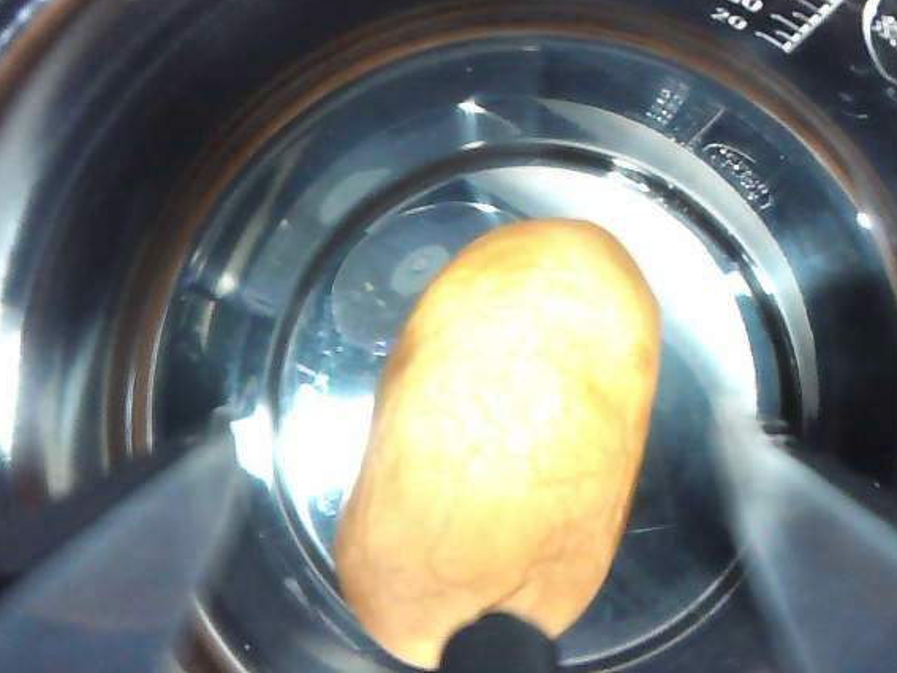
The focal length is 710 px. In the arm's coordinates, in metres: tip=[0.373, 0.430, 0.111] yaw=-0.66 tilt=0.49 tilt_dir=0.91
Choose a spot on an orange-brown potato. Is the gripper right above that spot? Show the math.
Orange-brown potato: pixel (507, 450)
Spot straight below the gripper: (486, 428)
Gap right in the picture ≈ 0.003 m
Gap up in the picture ≈ -0.003 m
Picture right, in the arm's axes = (cos(yaw), sin(yaw)) = (cos(-0.66), sin(-0.66)) = (0.790, -0.613)
Picture up, in the arm's axes = (-sin(yaw), cos(yaw)) = (0.613, 0.790)
Move = gap right × picture right + gap up × picture up = 0.003 × (0.790, -0.613) + (-0.003) × (0.613, 0.790) = (0.001, -0.004) m
Goal = tip + move = (0.373, 0.430) + (0.001, -0.004) = (0.374, 0.426) m
Length of the move = √(0.001² + (-0.004)²) = 0.004 m
Lined up (within 0.02 m)? 0.004 < 0.02, so yes
